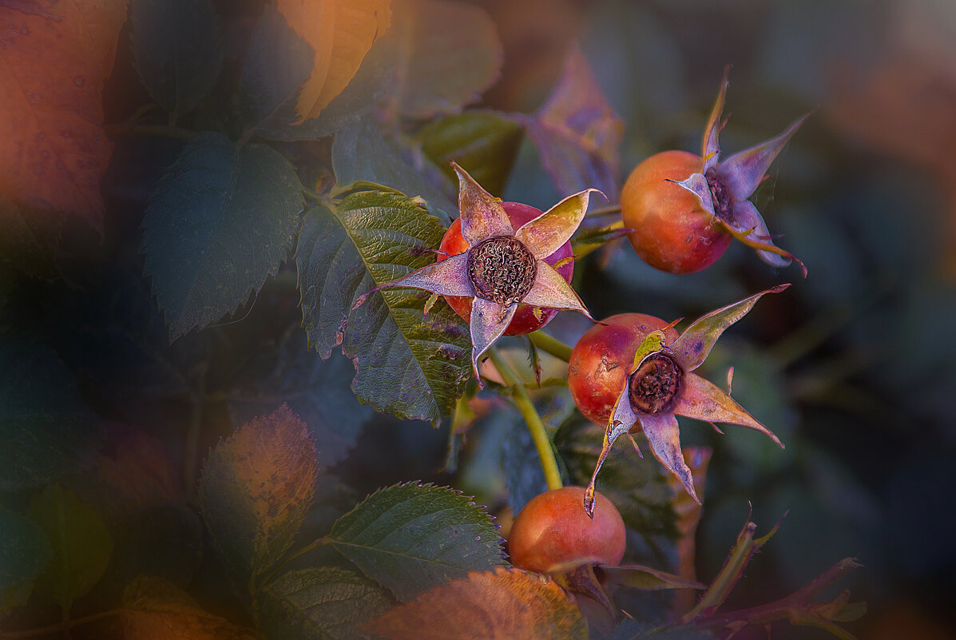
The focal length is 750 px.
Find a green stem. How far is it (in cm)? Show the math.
Location: (529, 420)
Endpoints: (493, 347), (561, 487)
Apparent size = sqrt((561 - 493)**2 + (487 - 347)**2) = 156 px
Physical size ~ 2.5 cm
Depth = focal length * physical size / apparent size = 750 * 2.5 / 156 = 12.0 cm
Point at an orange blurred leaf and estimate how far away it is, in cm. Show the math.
Location: (486, 610)
Endpoints: (364, 626), (574, 606)
Apparent size = sqrt((574 - 364)**2 + (626 - 606)**2) = 211 px
Physical size ~ 3.0 cm
Depth = focal length * physical size / apparent size = 750 * 3.0 / 211 = 10.7 cm
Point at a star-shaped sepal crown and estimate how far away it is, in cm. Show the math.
Location: (503, 262)
Endpoints: (377, 287), (598, 192)
Apparent size = sqrt((598 - 377)**2 + (287 - 192)**2) = 241 px
Physical size ~ 3.2 cm
Depth = focal length * physical size / apparent size = 750 * 3.2 / 241 = 10.0 cm
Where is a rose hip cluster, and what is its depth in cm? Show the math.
Location: (620, 347)
Endpoints: (543, 569), (727, 79)
Apparent size = sqrt((727 - 543)**2 + (569 - 79)**2) = 523 px
Physical size ~ 7.4 cm
Depth = focal length * physical size / apparent size = 750 * 7.4 / 523 = 10.6 cm
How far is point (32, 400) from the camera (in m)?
0.110
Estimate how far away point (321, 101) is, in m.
0.114
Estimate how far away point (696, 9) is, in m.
0.151
